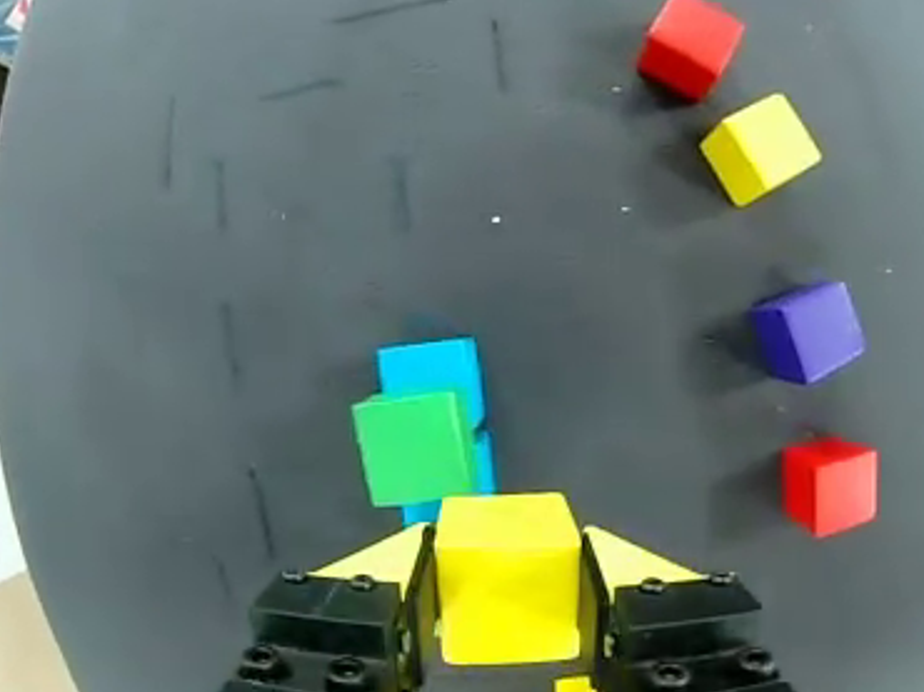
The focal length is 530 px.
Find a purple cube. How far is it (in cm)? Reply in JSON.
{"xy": [807, 328], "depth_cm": 16.5}
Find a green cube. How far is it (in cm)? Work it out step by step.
Location: (418, 448)
Endpoints: (406, 394), (427, 500)
Apparent span = sqrt((427 - 406)^2 + (500 - 394)^2) = 108 px
Actual span ≈ 3.1 cm
Depth = focal length * actual span / apparent span = 530 * 3.1 / 108 = 15.2 cm
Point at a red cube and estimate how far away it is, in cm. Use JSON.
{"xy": [690, 41], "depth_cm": 16.5}
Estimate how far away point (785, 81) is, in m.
0.194
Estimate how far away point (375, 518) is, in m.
0.203
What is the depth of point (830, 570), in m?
0.195
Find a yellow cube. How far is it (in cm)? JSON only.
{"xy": [757, 148], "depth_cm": 16.5}
